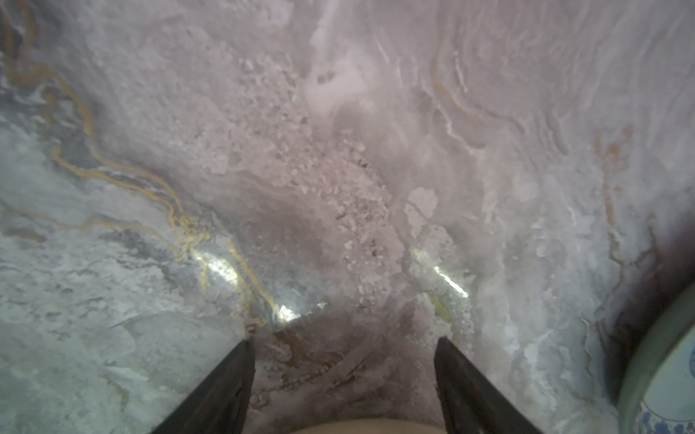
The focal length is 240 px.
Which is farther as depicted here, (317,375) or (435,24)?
(317,375)

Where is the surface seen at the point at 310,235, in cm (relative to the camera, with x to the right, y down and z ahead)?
(-1.2, 0.7, 8.5)

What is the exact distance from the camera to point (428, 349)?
106mm

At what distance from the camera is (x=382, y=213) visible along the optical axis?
0.279ft

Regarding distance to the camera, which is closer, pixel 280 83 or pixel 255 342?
pixel 280 83

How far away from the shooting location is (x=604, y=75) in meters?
0.078

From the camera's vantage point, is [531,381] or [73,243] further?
[531,381]

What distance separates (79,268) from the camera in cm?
8.1

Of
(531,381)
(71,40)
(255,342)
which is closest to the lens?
(71,40)

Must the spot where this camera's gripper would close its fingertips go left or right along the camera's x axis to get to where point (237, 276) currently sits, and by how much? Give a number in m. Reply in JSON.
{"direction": "left", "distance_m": 0.039}

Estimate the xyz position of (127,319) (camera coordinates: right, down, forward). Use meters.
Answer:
(-0.079, 0.036, 0.088)

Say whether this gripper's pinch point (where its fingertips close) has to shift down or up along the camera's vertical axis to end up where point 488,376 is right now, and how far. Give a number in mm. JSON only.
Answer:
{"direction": "down", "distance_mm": 22}

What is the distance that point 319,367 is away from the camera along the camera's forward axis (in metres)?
0.103

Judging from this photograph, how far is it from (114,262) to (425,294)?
112 millimetres

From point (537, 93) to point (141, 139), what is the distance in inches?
4.82

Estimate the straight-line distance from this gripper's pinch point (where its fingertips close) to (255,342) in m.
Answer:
0.036

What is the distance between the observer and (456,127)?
0.258 feet

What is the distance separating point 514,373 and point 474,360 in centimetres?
2.4

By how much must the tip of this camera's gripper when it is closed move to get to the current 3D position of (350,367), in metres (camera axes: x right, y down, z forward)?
(0.002, 0.012, 0.009)

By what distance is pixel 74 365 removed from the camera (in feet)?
0.303

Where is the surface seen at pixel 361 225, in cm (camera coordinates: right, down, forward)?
(0.6, 0.4, 8.6)

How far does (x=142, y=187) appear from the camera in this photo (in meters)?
0.075

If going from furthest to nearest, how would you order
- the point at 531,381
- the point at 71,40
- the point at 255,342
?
1. the point at 531,381
2. the point at 255,342
3. the point at 71,40

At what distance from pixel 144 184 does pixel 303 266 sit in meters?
0.055

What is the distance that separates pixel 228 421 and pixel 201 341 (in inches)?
1.12

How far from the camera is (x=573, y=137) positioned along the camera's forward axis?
0.083m
